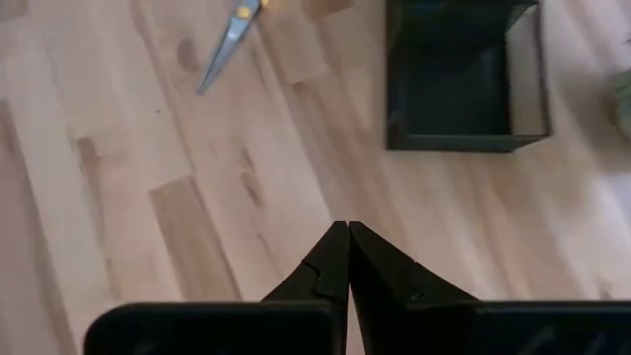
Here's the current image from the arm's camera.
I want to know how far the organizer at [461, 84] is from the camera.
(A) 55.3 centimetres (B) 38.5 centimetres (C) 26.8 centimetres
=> (C) 26.8 centimetres
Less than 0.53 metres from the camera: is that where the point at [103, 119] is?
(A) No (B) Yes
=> (B) Yes
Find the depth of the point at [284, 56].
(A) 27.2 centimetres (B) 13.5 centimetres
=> (A) 27.2 centimetres
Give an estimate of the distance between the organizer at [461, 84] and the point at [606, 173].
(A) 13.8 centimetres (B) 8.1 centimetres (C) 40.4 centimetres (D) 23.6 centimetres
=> (A) 13.8 centimetres
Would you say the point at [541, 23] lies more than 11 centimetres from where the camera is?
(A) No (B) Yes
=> (B) Yes
